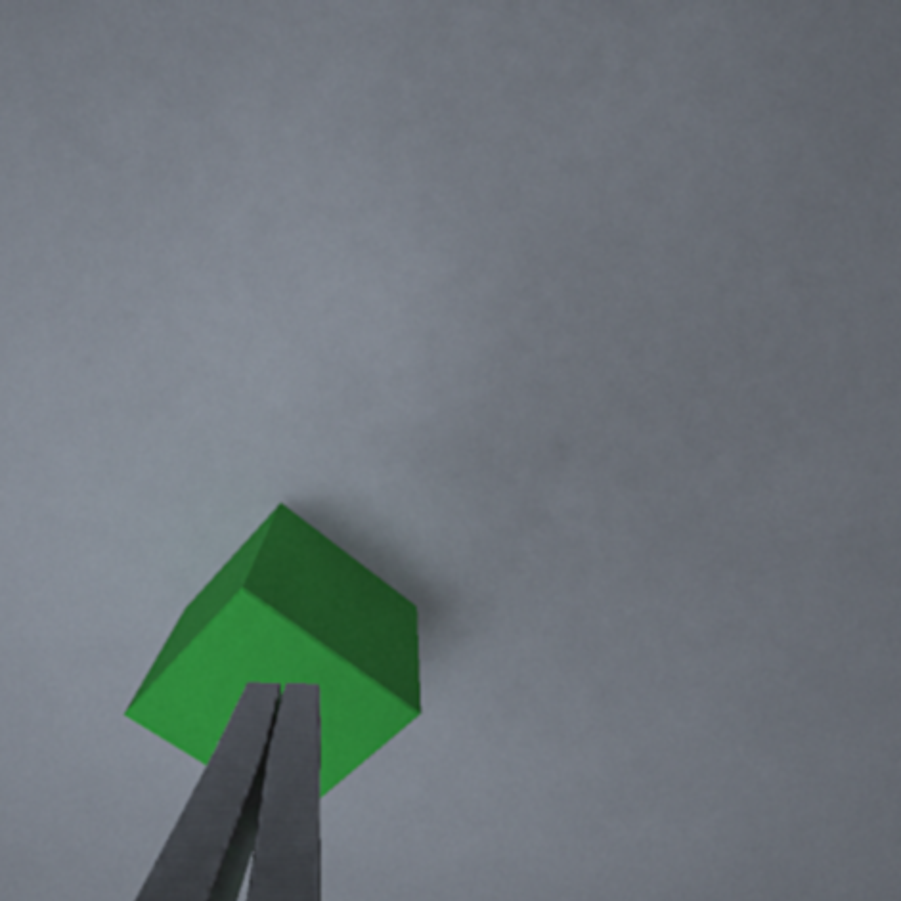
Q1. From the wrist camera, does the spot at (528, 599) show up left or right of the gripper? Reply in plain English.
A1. Relative to the gripper, the spot at (528, 599) is on the right.

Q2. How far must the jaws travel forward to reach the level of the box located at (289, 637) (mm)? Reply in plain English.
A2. Only counting the approach direction, the box located at (289, 637) is forward of the fingertip plane by 49 mm.

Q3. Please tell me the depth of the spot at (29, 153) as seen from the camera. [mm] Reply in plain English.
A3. The camera sees the spot at (29, 153) at a depth of 195 mm.

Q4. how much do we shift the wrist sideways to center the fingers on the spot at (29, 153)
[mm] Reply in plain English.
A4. With respect to the gripper tips, the lateral displacement of the spot at (29, 153) is 97 mm to the left.

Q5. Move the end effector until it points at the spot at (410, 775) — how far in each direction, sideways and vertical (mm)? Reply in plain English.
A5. In the plane perpendicular to the gripper's axis, the tool must move to align with the spot at (410, 775) by 33 mm to the right and 153 mm down.

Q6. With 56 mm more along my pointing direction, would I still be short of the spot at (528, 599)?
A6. yes

